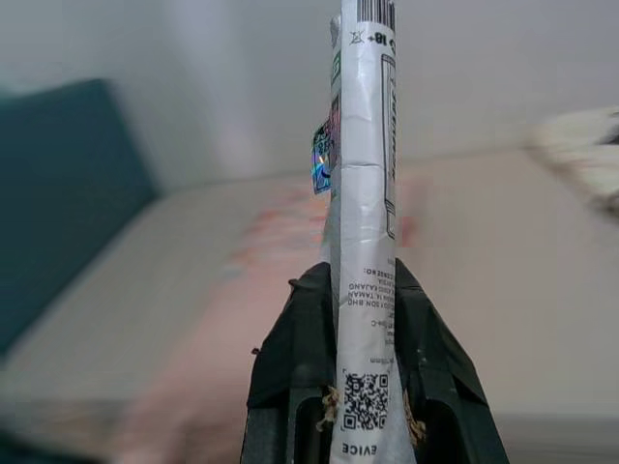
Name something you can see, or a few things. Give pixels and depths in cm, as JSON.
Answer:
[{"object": "packet", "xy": [363, 203], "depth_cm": 8.2}]

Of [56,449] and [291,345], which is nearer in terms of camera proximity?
[291,345]

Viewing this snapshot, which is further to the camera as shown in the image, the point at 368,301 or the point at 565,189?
the point at 565,189

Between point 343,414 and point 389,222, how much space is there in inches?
1.48

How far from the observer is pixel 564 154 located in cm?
92.3

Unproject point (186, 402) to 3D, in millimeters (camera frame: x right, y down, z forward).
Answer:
(-159, 218, 498)

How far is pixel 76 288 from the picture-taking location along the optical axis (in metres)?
0.974

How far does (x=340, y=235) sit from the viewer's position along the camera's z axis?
8.3 cm

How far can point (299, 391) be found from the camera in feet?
0.204

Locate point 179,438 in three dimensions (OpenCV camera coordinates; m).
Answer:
(-0.172, 0.269, 0.509)

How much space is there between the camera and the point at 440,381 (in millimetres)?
66

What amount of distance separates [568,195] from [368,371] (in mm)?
956

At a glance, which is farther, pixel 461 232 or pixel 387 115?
pixel 461 232

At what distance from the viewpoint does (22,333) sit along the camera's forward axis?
88.8 centimetres

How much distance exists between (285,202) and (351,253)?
2.369ft

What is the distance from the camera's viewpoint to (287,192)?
825mm

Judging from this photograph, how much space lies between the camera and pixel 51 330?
0.867 metres
